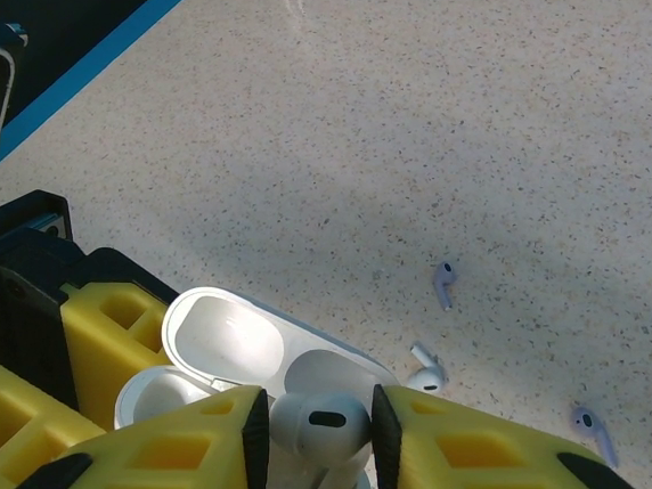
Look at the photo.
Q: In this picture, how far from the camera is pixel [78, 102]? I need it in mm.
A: ~530 mm.
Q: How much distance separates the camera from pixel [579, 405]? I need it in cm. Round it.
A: ~26 cm.
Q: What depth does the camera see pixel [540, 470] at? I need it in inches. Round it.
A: ~2 in.
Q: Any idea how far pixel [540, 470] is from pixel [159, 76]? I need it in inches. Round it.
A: ~22 in.
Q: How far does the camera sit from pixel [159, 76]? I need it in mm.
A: ~514 mm.
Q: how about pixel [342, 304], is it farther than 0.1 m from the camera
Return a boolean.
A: True
